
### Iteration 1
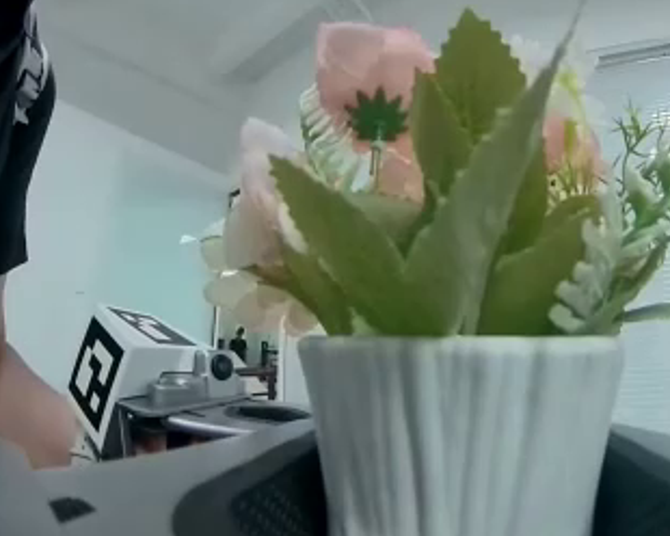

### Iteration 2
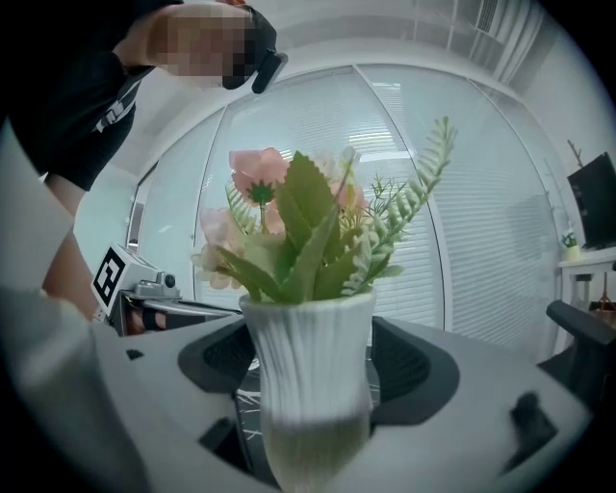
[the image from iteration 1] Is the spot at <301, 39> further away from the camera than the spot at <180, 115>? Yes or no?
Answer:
No
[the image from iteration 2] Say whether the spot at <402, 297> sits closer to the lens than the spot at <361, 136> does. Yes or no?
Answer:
Yes
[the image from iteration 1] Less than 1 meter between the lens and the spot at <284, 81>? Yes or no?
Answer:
No
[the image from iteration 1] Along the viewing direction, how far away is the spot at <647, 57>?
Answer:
The depth is 0.77 meters.
